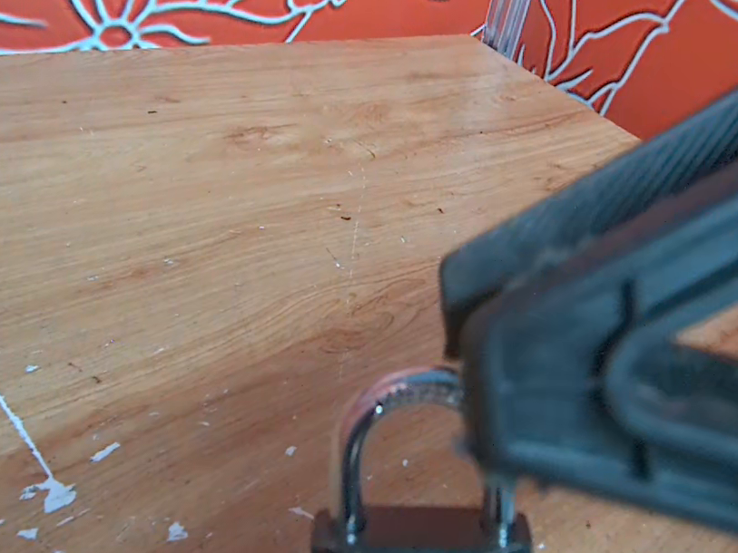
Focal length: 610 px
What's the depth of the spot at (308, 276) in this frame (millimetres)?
approximately 337mm
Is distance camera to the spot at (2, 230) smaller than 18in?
yes
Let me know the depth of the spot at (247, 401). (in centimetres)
approximately 26.8cm
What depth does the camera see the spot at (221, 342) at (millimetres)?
approximately 292mm
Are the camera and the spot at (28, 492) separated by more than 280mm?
no
